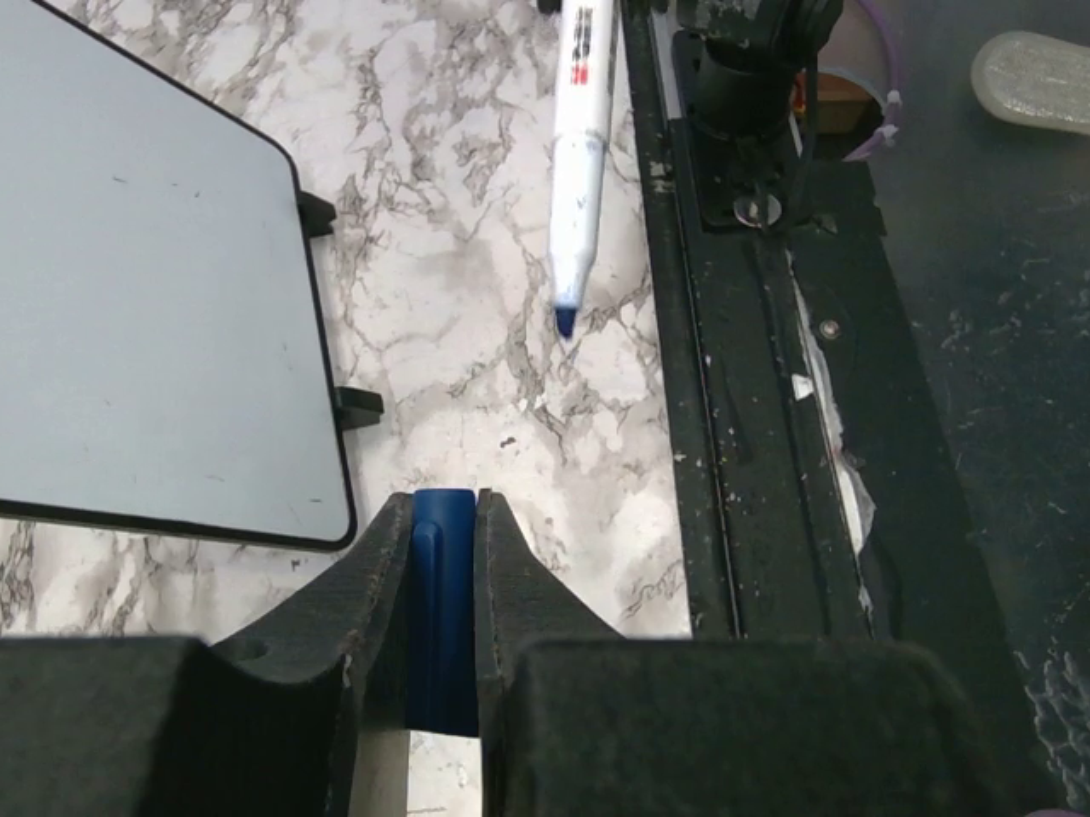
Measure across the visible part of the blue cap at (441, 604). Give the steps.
True size: about 4.1 cm
Endpoints: (441, 489), (441, 732)
Size in pixels = 732 - 489 = 243 px
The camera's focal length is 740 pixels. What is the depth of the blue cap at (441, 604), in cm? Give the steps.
Distance from the camera = focal length * true size / size in pixels = 740 * 4.1 / 243 = 12.5 cm
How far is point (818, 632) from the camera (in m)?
0.363
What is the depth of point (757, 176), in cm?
48.9
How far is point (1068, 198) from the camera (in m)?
0.464
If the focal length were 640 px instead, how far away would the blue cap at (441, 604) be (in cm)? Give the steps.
Distance from the camera = focal length * true size / size in pixels = 640 * 4.1 / 243 = 10.8 cm
